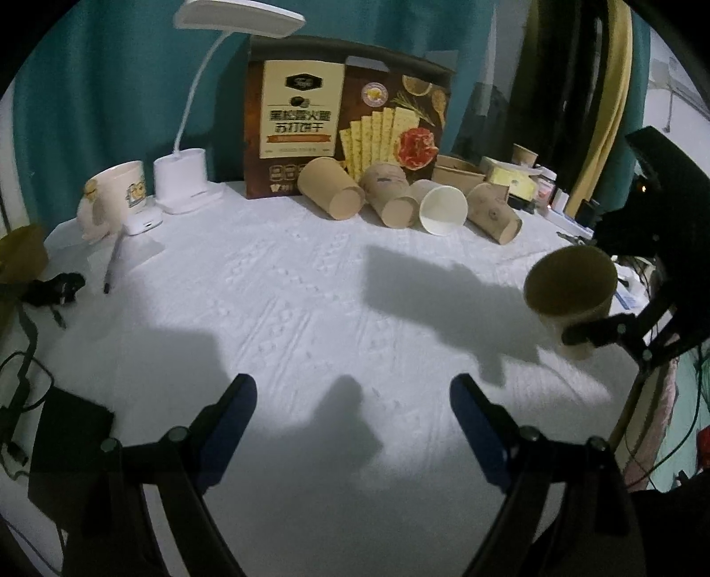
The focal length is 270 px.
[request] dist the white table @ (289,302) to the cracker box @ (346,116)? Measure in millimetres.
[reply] Best guess: 294 mm.
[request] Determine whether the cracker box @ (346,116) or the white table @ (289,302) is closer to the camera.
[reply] The nearer one is the white table.
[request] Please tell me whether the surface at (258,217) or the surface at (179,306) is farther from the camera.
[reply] Probably the surface at (258,217).
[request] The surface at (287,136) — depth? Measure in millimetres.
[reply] The surface at (287,136) sits about 327 mm away.
